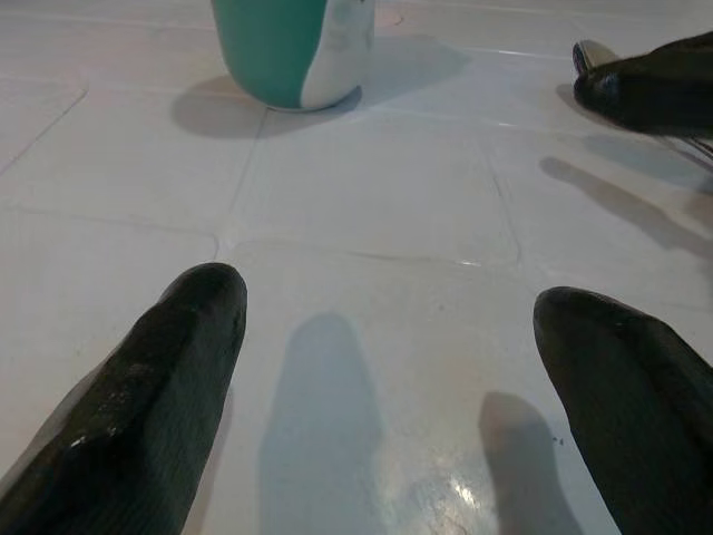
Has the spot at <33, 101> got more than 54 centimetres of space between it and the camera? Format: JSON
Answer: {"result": false}
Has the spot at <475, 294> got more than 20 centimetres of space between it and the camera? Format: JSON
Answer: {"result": false}
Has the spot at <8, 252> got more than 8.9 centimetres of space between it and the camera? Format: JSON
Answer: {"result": true}
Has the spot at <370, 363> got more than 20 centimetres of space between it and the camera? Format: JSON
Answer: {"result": false}
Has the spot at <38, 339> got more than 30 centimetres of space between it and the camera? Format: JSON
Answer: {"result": false}
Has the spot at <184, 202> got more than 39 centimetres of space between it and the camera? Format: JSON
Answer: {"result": false}
